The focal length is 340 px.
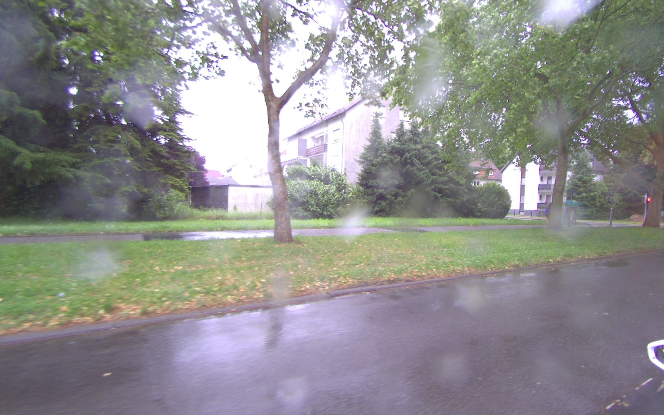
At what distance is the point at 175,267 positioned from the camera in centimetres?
654

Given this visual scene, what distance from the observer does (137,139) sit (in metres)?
20.6

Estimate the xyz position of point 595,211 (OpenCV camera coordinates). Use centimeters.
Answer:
(3684, 19, 4819)

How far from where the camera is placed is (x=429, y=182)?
109 ft

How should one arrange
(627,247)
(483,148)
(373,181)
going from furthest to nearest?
(373,181)
(483,148)
(627,247)

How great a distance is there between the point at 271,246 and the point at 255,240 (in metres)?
1.09

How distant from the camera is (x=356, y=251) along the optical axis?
29.2 feet

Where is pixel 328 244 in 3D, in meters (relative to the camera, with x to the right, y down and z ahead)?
(-0.16, 0.93, 9.60)

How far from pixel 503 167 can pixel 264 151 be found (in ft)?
194

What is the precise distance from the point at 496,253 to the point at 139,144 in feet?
63.5

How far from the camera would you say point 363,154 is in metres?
31.7

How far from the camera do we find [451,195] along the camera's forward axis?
3513 centimetres

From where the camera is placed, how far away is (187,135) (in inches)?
856

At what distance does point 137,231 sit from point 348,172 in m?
26.0

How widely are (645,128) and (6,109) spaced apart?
39.3 metres

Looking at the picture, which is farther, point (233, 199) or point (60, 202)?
point (233, 199)

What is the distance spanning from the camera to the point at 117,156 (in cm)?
1792

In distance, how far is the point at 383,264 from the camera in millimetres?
7511

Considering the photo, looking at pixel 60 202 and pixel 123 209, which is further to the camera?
pixel 123 209

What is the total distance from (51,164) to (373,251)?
631 inches

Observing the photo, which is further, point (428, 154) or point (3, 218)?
point (428, 154)

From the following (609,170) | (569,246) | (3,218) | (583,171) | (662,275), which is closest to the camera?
(662,275)

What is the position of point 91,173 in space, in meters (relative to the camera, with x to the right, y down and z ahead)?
(-12.06, -1.74, 16.91)
